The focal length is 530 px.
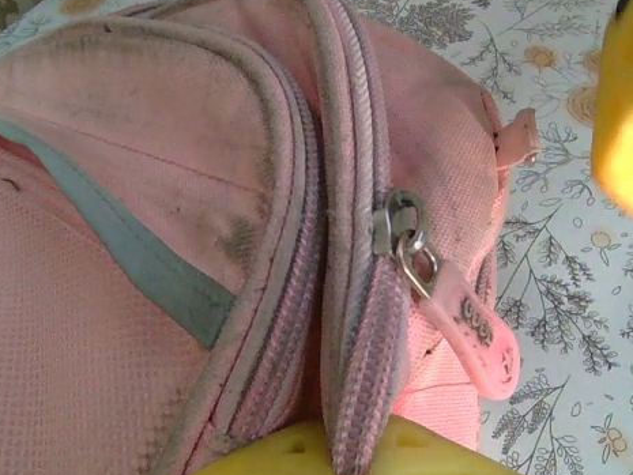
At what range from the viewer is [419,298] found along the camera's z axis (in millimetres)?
81

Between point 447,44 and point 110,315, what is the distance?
308 mm

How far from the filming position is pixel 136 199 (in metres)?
0.12

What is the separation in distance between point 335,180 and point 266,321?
0.99 inches

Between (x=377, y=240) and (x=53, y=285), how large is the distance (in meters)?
0.09

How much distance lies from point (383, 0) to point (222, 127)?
32.6cm

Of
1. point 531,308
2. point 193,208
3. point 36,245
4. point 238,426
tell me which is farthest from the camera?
point 531,308

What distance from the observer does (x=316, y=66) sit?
0.334 feet

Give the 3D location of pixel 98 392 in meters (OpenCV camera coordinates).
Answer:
(-0.043, 0.031, 0.105)

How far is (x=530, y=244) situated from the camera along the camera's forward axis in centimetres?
25.1

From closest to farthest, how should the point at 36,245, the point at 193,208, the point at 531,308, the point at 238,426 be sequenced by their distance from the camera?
the point at 238,426 → the point at 193,208 → the point at 36,245 → the point at 531,308

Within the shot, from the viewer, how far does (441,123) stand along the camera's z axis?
0.11 metres

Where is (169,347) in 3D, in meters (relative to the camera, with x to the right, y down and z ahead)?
(-0.028, 0.021, 0.102)

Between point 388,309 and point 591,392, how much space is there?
0.17 metres

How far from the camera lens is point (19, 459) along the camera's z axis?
0.345 feet

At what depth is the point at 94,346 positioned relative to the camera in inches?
4.40

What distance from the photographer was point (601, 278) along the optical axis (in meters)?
0.23

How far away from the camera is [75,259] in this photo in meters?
0.13

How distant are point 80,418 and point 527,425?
0.545ft

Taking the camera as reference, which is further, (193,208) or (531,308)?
(531,308)

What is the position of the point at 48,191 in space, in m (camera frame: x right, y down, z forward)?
(-0.072, -0.012, 0.146)

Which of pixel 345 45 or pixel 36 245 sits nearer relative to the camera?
pixel 345 45

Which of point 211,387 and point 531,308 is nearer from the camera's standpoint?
point 211,387
